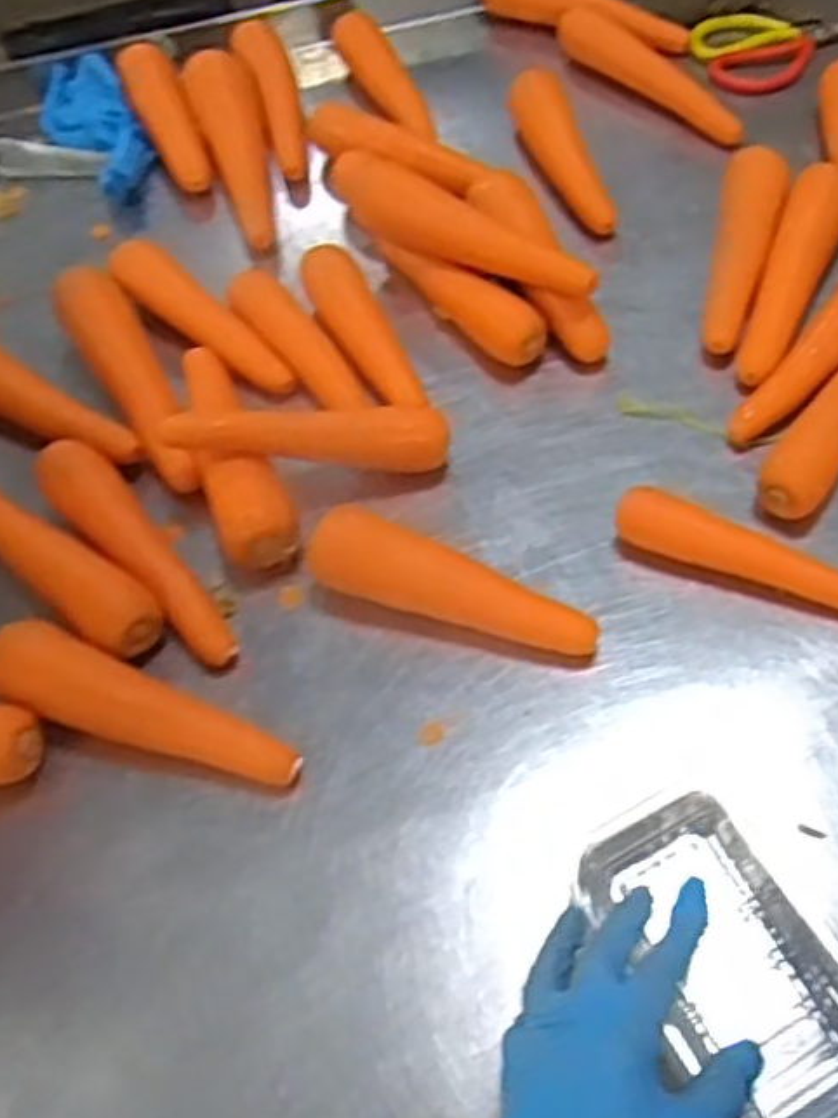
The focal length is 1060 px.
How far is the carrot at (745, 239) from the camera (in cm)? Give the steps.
Edge pixels: (766, 146), (713, 359)
True size ≈ 16.2 cm
Apparent size = √((766 − 713)² + (359 − 146)²) = 219 px
Depth = focal length × true size ÷ apparent size = 1060 × 16.2 ÷ 219 = 78.4 cm
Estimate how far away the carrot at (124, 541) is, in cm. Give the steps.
Edge pixels: (43, 449), (239, 654)
True size ≈ 17.3 cm
Apparent size = √((239 − 43)² + (654 − 449)²) = 284 px
Depth = focal length × true size ÷ apparent size = 1060 × 17.3 ÷ 284 = 64.6 cm
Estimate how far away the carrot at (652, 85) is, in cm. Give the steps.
Edge pixels: (558, 21), (743, 129)
True size ≈ 18.2 cm
Apparent size = √((743 − 558)² + (129 − 21)²) = 214 px
Depth = focal length × true size ÷ apparent size = 1060 × 18.2 ÷ 214 = 90.1 cm
